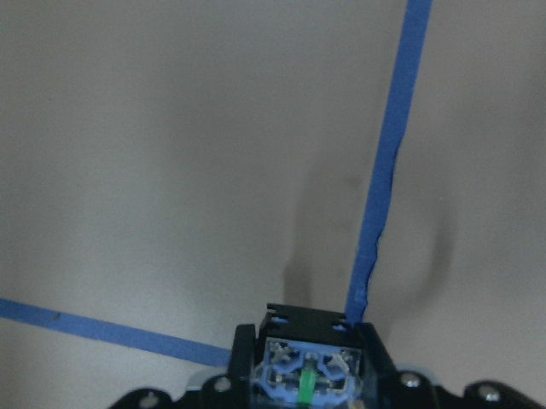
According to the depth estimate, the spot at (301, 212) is 6.9 inches from the camera.
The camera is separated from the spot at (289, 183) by 6.9 inches.
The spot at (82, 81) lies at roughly 7.3 inches from the camera.
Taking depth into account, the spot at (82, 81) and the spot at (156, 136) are 1.8 inches apart.
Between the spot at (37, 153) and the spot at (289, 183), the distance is 4.8 inches.
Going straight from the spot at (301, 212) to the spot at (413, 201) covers 1.9 inches.
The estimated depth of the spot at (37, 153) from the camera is 7.5 inches.
